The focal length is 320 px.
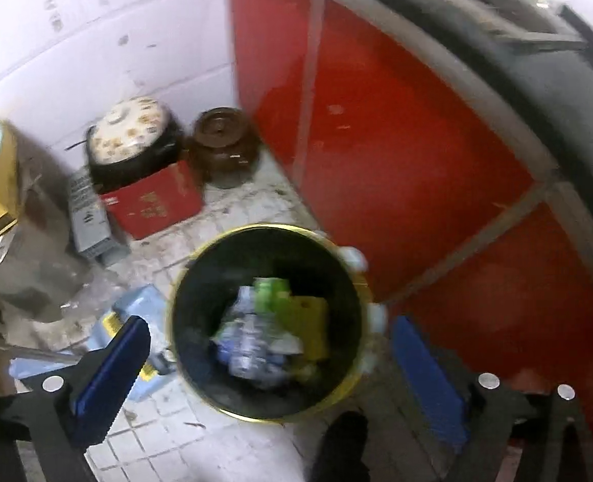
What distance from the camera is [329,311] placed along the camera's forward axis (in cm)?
50.0

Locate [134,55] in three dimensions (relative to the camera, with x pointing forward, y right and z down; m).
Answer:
(0.632, -0.411, -0.483)

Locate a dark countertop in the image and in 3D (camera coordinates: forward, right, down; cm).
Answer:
(496, 51), at (18.6, 17.1, -15.2)

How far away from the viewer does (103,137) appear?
64.5cm

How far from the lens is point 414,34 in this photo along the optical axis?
25.1 cm

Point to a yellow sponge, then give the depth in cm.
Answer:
[308, 323], 50.2 cm

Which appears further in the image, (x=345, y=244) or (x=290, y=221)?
(x=290, y=221)

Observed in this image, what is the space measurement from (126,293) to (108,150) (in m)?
0.408

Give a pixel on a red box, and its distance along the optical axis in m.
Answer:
(151, 202), 0.780 m

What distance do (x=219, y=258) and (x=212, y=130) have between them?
558mm

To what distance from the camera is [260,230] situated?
0.408m

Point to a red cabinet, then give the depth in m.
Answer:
(395, 154), 0.427 m

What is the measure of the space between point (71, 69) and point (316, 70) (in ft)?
2.006

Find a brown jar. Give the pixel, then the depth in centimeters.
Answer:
(226, 144), 82.4 centimeters

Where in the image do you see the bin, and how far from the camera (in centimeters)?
(185, 359), 34.6 centimeters

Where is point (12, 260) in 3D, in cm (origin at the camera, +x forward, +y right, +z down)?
(51.0, -65.9, 5.5)

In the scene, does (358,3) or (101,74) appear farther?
(101,74)

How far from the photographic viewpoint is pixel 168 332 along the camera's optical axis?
33.2 centimetres

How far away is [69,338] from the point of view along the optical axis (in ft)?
2.452

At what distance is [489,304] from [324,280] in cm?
25.0

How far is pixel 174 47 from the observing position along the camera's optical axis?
0.682 m

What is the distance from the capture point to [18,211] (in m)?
0.482

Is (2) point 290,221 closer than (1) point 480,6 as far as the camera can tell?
No
